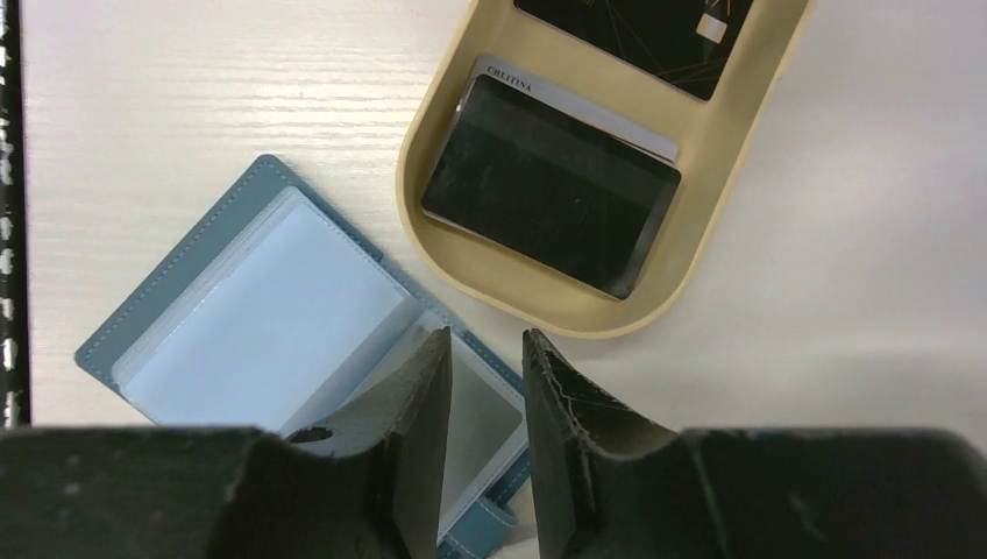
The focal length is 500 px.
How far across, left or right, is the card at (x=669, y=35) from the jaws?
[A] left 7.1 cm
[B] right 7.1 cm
B
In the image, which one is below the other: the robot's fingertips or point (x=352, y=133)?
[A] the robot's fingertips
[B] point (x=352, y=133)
A
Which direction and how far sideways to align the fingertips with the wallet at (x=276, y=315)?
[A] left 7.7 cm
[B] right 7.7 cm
A
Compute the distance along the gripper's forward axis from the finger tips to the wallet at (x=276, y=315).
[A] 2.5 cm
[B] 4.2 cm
A
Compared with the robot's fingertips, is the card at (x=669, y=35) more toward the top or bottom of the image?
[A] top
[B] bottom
A
